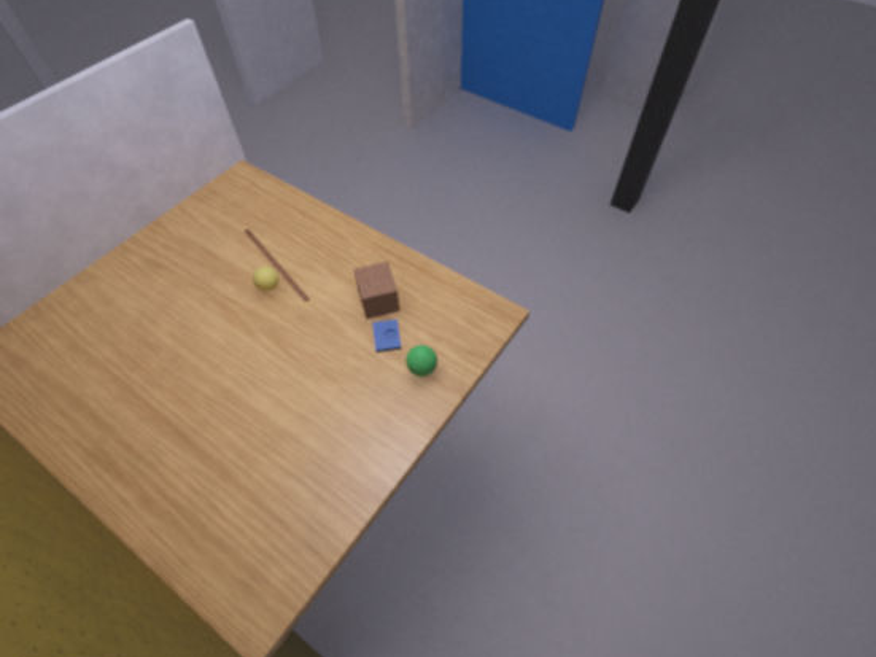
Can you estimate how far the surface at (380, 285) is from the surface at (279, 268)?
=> 27.8 cm
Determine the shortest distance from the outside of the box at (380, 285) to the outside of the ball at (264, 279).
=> 17.2 cm
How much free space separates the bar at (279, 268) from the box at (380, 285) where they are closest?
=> 10.7 cm
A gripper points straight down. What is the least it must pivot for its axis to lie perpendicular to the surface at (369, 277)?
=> 0 deg
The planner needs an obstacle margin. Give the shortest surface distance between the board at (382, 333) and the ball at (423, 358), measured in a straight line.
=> 3.6 cm
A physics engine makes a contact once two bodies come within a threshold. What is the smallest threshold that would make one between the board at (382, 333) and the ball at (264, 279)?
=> 23.6 cm
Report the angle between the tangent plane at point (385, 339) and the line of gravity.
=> 85 deg
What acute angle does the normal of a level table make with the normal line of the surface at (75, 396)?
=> 0 deg
